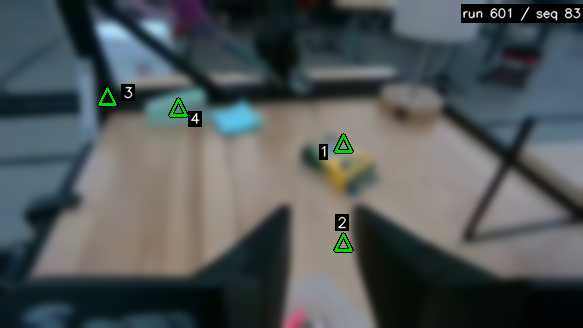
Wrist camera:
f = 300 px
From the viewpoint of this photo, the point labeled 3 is 57.0 centimetres away.
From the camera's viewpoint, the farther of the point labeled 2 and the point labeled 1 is the point labeled 1.
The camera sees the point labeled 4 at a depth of 56.8 centimetres.
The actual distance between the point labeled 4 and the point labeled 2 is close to 40.3 centimetres.
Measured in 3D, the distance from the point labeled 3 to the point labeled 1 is 46.2 centimetres.
